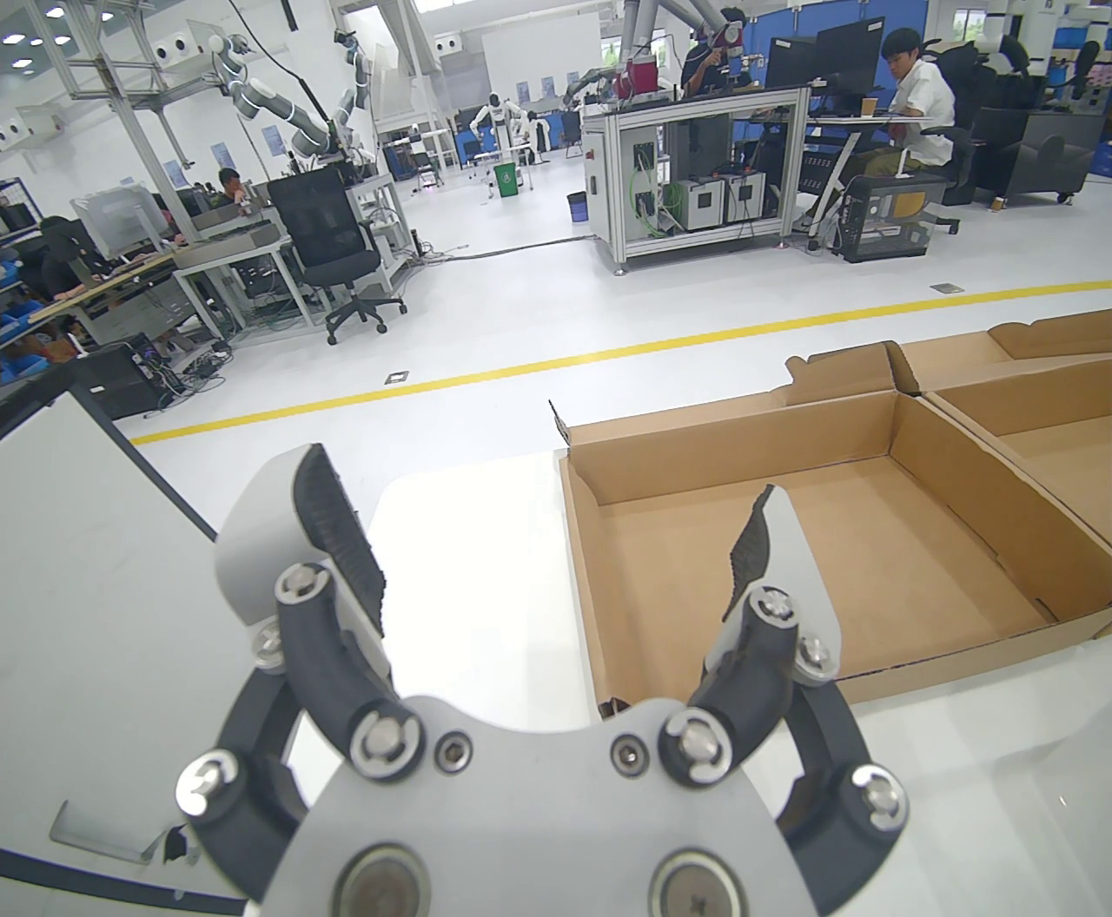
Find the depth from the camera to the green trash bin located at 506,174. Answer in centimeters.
548.4
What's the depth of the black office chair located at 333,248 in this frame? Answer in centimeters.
278.4
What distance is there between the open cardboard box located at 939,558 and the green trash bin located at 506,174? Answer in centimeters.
659.0
